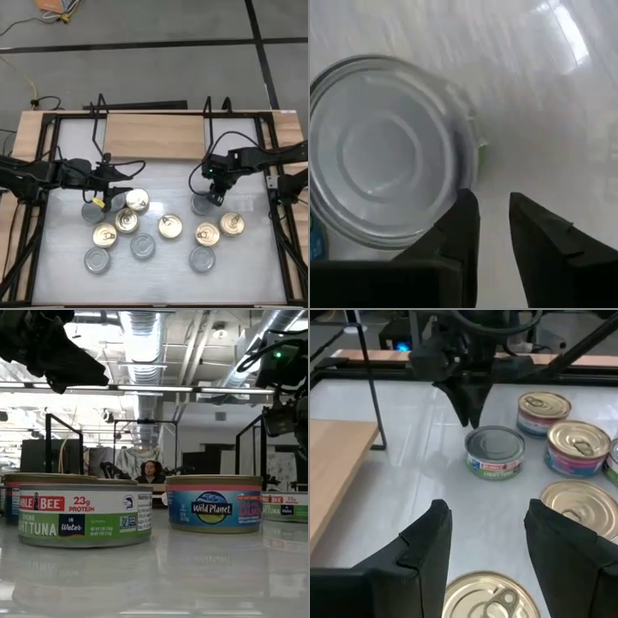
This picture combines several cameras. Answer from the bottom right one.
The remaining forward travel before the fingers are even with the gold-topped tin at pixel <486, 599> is 8 centimeters.
